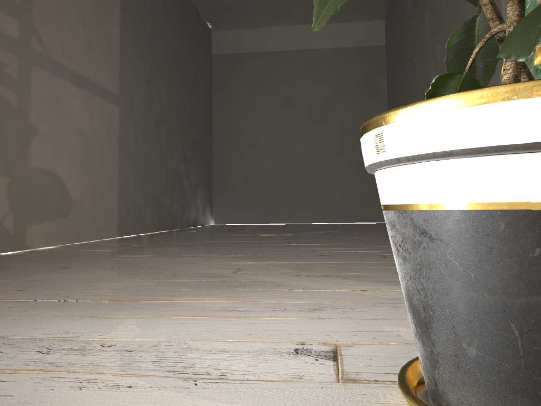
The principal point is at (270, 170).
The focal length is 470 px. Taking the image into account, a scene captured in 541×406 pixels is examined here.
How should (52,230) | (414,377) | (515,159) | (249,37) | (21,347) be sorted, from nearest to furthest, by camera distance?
(515,159)
(414,377)
(21,347)
(52,230)
(249,37)

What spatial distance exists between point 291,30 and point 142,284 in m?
6.34

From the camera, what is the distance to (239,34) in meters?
7.22

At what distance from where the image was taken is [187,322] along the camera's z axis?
875mm

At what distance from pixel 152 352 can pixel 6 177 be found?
2.20m

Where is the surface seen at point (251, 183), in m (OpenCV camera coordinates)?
(-0.29, 0.19, 7.01)

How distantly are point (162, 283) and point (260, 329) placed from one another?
62cm

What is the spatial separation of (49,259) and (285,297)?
57.6 inches

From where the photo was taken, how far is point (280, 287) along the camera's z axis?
1.24 meters

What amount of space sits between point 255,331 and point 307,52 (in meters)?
6.64

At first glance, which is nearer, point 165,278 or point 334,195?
point 165,278

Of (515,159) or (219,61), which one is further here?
(219,61)

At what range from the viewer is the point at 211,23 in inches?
275

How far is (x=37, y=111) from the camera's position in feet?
9.11

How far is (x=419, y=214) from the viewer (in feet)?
1.34

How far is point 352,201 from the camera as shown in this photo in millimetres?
6819

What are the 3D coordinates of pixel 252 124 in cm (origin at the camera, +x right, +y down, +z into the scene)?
(-27, -71, 708)

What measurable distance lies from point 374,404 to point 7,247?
2.50 m

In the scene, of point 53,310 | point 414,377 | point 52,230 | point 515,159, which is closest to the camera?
point 515,159

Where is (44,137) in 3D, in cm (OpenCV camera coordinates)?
(-137, -21, 284)

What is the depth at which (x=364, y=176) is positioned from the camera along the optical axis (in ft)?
22.4

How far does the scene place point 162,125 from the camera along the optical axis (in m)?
4.93

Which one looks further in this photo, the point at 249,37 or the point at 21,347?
the point at 249,37
